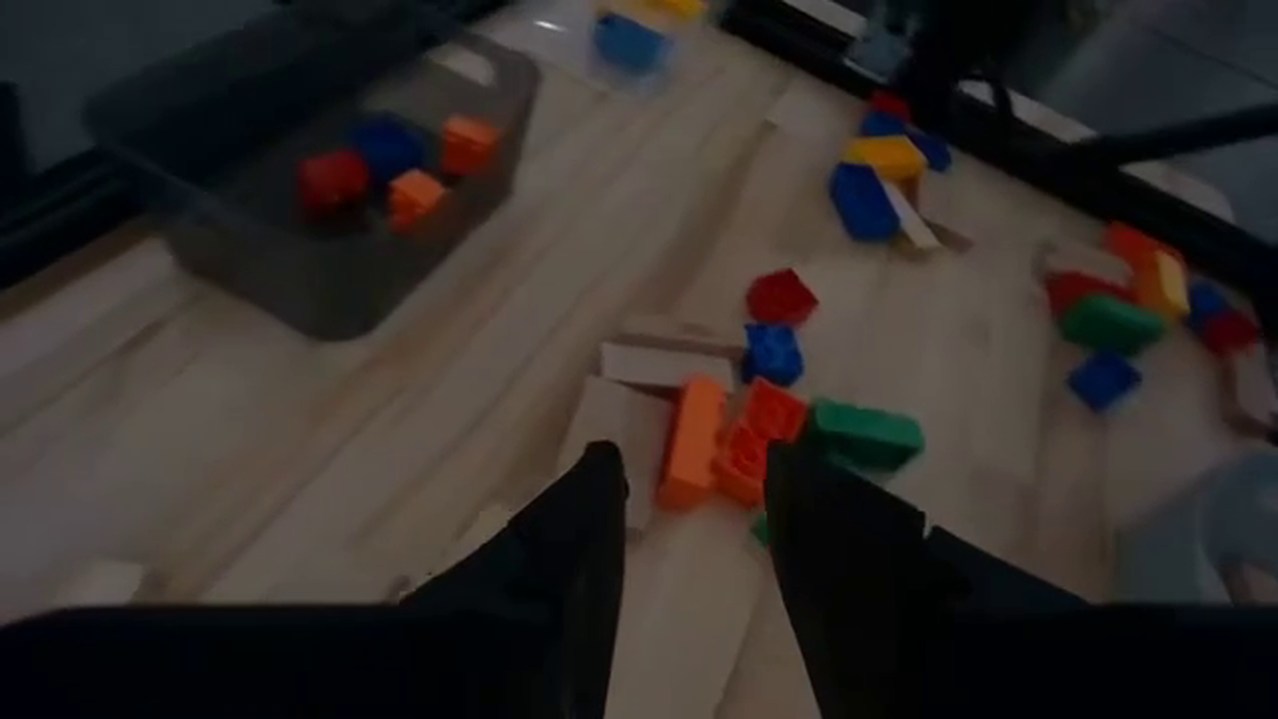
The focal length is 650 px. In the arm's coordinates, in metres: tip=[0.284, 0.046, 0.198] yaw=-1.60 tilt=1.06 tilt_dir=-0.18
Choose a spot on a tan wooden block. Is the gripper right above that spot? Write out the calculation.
Tan wooden block: pixel (649, 330)
Where the gripper would land: below the picture
Offset right in the picture: about 0.038 m
Offset up in the picture: about 0.194 m
Picture right, in the arm's axes = (cos(yaw), sin(yaw)) = (cos(-1.60), sin(-1.60)) = (-0.029, -1.000)
Picture up, in the arm's axes = (-sin(yaw), cos(yaw)) = (1.000, -0.029)
Move = offset right * picture right + offset up * picture up = 0.038 * (-0.029, -1.000) + 0.194 * (1.000, -0.029) = (0.193, -0.044) m
New position = tip + move = (0.284, 0.046) + (0.193, -0.044) = (0.477, 0.002) m
Distance to move = sqrt(0.193^2 + (-0.044)^2) = 0.198 m
Lined up (within 0.02 m)? 0.198 >= 0.02, so no
